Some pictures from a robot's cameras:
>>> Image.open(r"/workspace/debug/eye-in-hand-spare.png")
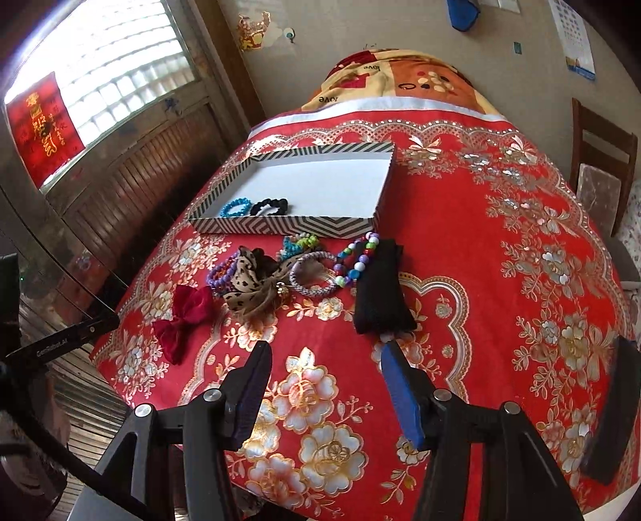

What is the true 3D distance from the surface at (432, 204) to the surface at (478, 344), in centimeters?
21 cm

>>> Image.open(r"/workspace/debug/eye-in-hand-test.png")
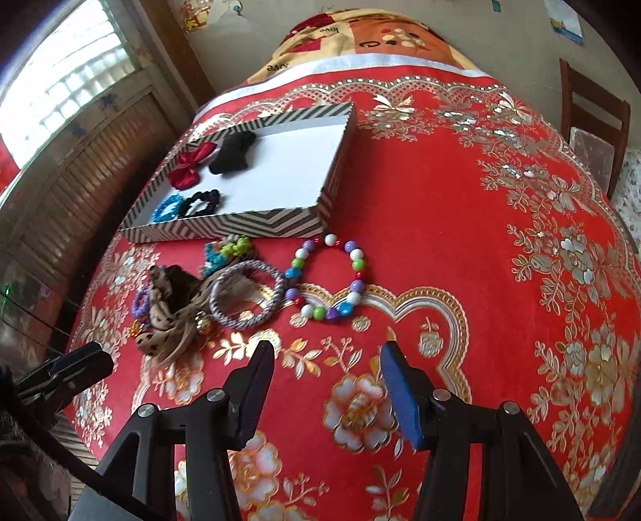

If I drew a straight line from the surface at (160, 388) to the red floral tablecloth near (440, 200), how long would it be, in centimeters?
31 cm

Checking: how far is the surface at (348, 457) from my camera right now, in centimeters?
12 cm

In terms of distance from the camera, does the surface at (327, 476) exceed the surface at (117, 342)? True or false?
false

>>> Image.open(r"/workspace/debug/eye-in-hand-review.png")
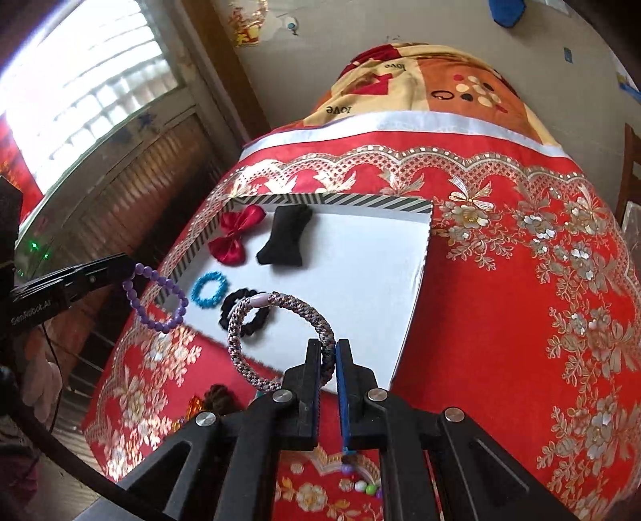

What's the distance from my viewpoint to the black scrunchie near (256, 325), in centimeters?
26 cm

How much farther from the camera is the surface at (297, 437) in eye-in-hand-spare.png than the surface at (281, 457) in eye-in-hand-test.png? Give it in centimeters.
5 cm

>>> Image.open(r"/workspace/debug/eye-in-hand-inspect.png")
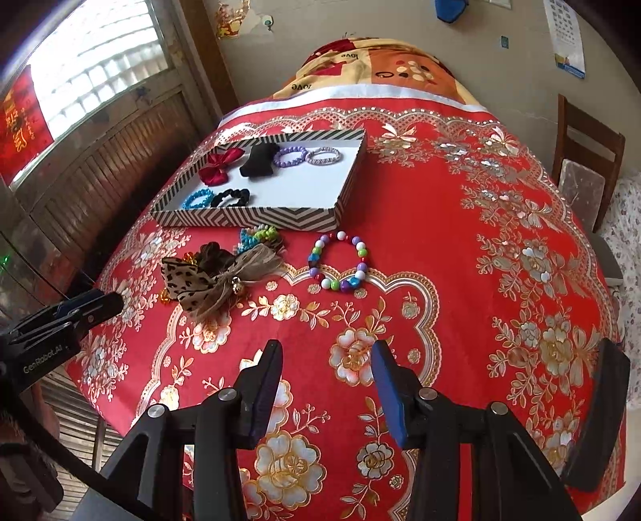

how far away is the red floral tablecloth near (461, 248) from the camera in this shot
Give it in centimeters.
24 cm

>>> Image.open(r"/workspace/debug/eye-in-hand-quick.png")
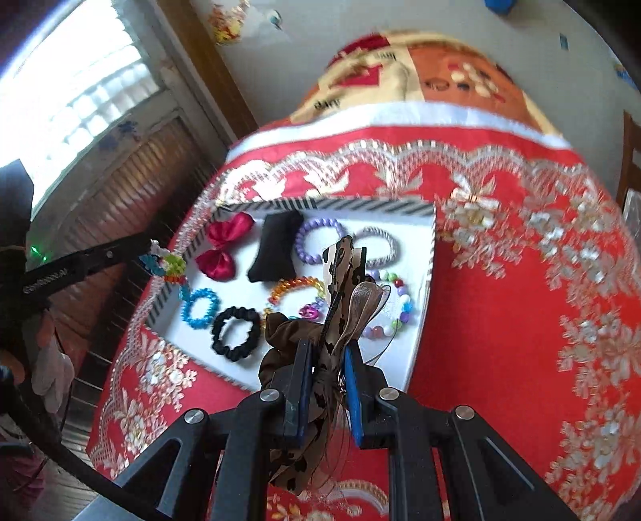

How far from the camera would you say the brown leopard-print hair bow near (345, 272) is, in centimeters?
12 cm

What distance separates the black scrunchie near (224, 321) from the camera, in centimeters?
28 cm

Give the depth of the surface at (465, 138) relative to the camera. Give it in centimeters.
28 cm

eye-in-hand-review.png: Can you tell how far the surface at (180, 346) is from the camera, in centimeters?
29 cm

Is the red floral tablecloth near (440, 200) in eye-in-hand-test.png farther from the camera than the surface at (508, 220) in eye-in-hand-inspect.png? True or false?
false

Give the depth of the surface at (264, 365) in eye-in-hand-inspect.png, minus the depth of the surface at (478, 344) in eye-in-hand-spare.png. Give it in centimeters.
-9 cm

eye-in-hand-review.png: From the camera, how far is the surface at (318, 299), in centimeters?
27 cm

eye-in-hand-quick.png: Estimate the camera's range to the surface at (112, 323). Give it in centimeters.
41 cm

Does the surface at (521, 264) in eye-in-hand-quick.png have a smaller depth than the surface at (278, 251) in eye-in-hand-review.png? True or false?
true

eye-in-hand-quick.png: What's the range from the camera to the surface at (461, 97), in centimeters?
28 cm

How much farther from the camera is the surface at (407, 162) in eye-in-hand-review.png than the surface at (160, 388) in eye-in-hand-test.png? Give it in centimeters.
16 cm

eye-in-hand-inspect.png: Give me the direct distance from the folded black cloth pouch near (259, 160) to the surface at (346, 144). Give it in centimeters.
15 cm

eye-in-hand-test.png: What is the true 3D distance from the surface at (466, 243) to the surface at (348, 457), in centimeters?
18 cm

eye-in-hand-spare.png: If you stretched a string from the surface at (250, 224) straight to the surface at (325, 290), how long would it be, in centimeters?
17 cm

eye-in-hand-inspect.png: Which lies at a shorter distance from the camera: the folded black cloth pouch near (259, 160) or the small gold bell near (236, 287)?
the small gold bell

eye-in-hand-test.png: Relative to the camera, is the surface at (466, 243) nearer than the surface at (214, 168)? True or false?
true

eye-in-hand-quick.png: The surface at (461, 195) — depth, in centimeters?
27 cm

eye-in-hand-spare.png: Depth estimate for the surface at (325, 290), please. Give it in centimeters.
26 cm

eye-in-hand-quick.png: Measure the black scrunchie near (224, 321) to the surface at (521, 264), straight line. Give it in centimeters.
34 cm

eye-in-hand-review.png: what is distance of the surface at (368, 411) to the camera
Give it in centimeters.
8 cm

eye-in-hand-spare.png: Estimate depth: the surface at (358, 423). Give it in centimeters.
18 cm

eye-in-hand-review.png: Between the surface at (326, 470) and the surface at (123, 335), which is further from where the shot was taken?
the surface at (123, 335)

